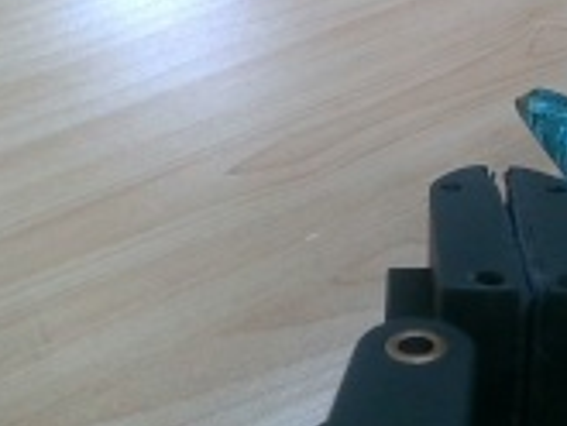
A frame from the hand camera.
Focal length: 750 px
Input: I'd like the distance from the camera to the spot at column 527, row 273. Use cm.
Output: roughly 8.4 centimeters
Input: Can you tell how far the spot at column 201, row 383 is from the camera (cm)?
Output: roughly 20.9 centimeters
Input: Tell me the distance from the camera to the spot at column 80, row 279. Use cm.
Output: roughly 23.3 centimeters
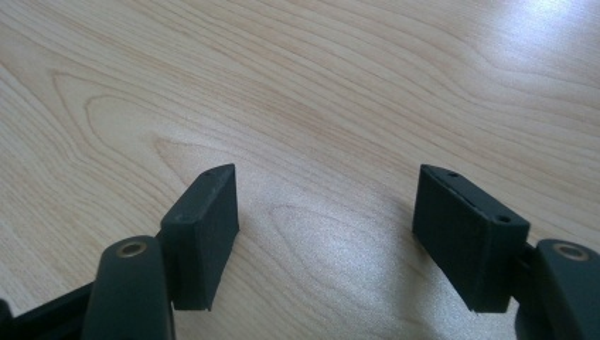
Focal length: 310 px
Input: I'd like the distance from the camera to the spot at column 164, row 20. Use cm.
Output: roughly 16.5 centimeters
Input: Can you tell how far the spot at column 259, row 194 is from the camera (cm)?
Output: roughly 11.3 centimeters
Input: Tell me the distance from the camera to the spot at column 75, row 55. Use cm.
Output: roughly 15.1 centimeters
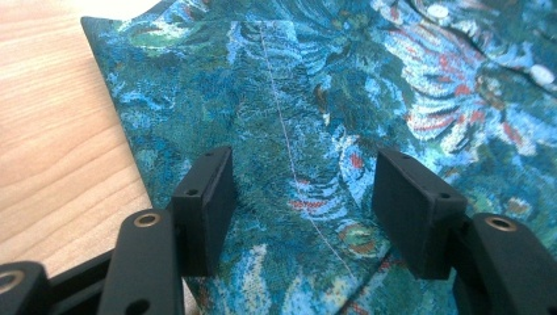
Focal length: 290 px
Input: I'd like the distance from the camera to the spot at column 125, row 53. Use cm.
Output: roughly 11.4 centimeters
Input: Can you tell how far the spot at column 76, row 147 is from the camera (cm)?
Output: roughly 11.6 centimeters
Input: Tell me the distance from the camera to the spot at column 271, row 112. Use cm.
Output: roughly 11.2 centimeters
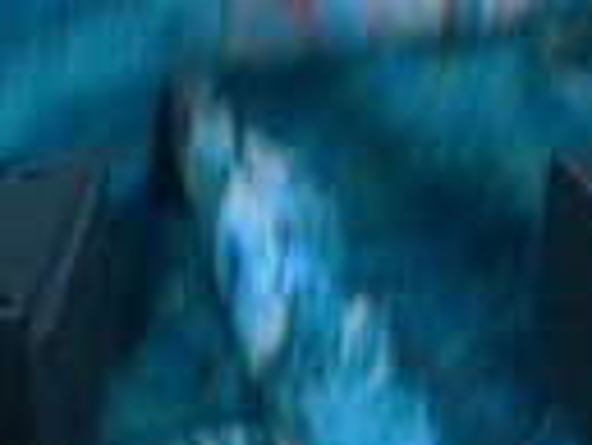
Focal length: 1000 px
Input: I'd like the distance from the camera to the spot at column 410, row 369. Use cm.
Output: roughly 10.1 centimeters
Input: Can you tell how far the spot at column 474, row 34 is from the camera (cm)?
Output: roughly 11.5 centimeters
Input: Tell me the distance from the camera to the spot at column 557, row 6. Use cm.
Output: roughly 11.5 centimeters
